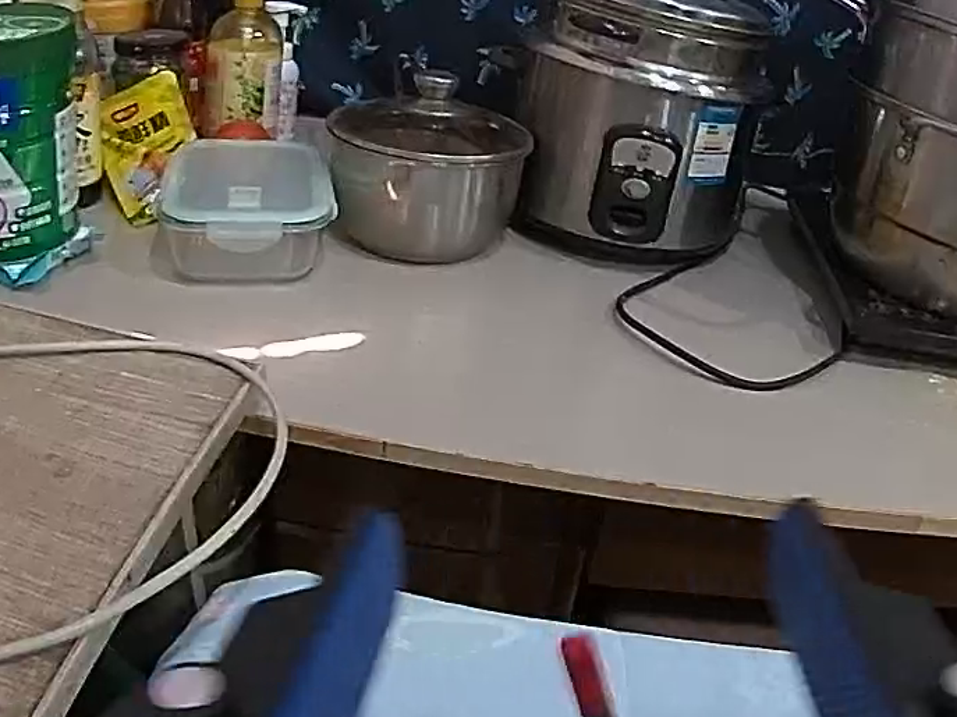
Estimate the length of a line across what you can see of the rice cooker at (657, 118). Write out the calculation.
Real span ≈ 22.2 cm
Opposite edges: (521, 99), (753, 132)
Span in the image = sqrt((753 - 521)^2 + (132 - 99)^2) = 234 px
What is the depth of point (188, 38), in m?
0.778
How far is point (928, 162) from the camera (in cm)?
69.2
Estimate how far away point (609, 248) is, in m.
0.803
